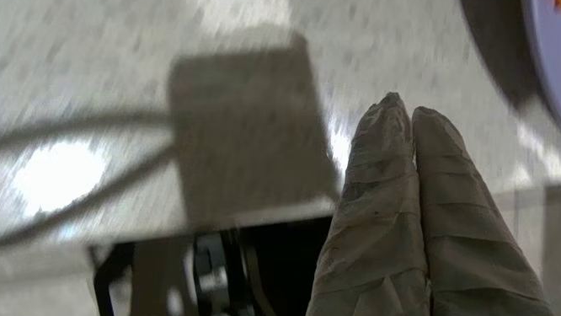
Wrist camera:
In this image, the depth of point (78, 0) is roughly 161 mm.
Point (73, 68) has a depth from the camera of 164 mm.
From the lens, point (45, 67) is about 163 mm away.
From where the picture was taken, point (427, 47) is about 180 mm away.
The range from the camera to point (114, 40) is 165 mm.
